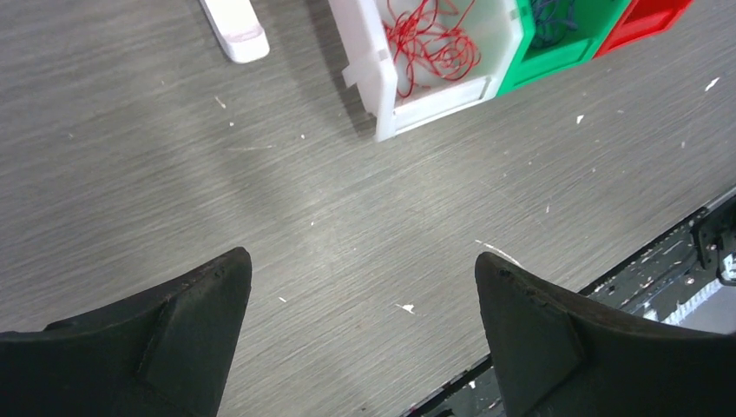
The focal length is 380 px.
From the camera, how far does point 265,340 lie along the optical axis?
319 millimetres

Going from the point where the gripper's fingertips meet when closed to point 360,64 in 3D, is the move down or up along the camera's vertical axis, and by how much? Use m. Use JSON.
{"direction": "up", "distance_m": 0.124}

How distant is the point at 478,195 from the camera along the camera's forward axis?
37.7cm

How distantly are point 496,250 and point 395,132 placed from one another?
179 millimetres

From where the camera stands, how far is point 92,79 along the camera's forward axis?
0.255 metres

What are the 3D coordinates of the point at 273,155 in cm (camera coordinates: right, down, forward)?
(-7.6, -4.5, 30.3)

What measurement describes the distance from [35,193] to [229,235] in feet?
0.421

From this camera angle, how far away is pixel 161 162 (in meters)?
0.276

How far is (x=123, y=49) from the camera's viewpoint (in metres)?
0.259

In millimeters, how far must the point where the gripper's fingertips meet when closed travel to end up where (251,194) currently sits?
179

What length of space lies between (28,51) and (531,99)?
0.416m

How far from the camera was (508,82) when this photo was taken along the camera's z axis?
0.322 meters

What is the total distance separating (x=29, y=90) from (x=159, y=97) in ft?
0.247

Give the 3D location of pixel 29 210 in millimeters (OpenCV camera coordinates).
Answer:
(-229, 0, 251)

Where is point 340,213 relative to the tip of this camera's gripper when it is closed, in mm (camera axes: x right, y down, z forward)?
(-21, -16, 179)

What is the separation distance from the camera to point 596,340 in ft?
0.228

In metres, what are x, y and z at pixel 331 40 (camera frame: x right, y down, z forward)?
(-0.029, -0.140, 0.308)

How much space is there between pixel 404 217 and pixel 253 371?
18.9 centimetres

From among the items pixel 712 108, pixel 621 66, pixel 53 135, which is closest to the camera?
pixel 53 135

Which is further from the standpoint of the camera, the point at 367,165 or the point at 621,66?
the point at 621,66

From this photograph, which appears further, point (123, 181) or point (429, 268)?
point (429, 268)

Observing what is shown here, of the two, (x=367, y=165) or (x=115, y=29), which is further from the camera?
(x=367, y=165)

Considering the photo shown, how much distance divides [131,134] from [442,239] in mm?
276

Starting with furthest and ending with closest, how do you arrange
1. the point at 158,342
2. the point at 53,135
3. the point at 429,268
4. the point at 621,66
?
1. the point at 621,66
2. the point at 429,268
3. the point at 53,135
4. the point at 158,342

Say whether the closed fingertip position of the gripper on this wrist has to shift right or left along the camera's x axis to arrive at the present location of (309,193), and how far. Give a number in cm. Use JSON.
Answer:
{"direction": "left", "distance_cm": 4.7}

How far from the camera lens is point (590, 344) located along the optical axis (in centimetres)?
7.2

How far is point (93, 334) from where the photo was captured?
0.214ft
